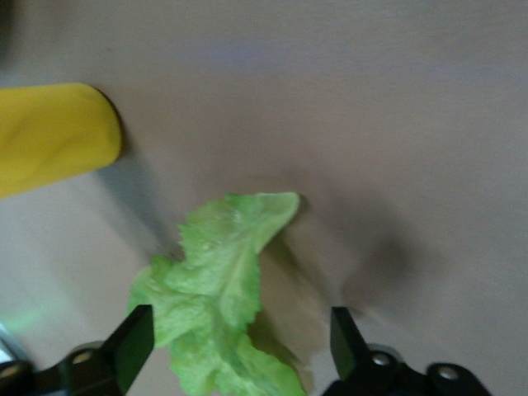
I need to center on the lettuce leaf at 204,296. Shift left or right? left
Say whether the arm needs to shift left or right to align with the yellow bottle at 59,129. left
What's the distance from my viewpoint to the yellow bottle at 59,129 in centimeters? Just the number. 14.7
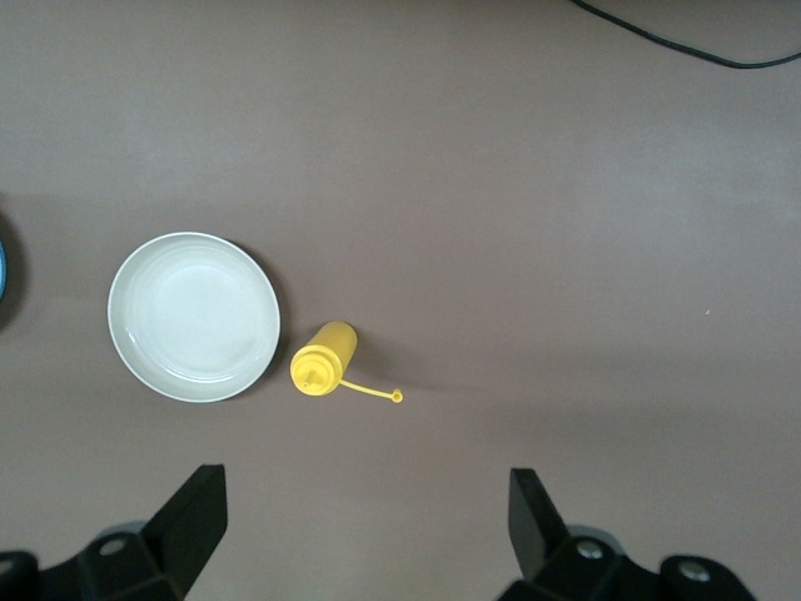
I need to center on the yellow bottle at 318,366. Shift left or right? left
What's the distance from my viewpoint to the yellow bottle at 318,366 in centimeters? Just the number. 42.7
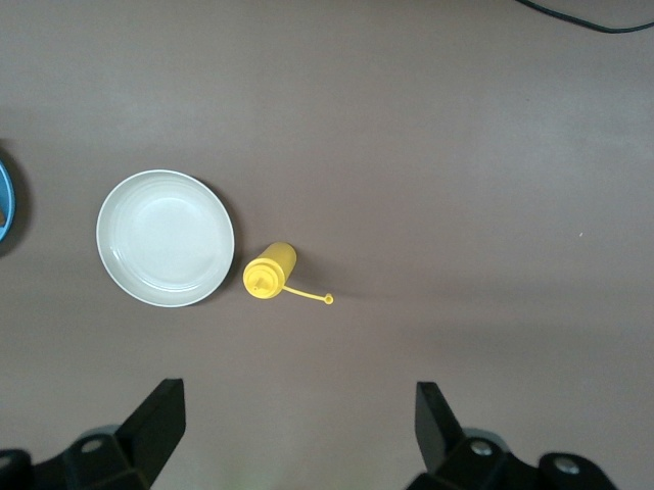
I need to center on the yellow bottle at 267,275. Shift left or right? left
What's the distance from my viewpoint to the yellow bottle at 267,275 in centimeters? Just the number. 43.4
